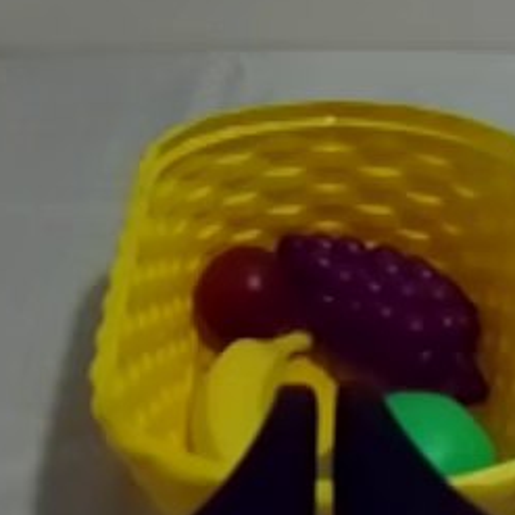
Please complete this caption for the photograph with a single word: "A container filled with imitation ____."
Fruit
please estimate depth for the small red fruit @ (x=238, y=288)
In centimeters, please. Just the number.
39.2
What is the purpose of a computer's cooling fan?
It moves air through the computer to carry heat away from its components.
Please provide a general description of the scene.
A container with a woven texture stands on a pale surface and holds several colourful items resembling toy fruit. Among them are a purple bunch of grapes, a round red item, a yellow banana shape and a smooth green item. Dark gripper fingers extend into view from the bottom edge.
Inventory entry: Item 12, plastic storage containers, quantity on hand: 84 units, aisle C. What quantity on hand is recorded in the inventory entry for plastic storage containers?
84 units
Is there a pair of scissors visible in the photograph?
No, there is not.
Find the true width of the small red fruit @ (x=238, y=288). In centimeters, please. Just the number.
4.6
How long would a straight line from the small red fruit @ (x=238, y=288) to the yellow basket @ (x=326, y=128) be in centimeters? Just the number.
9.1
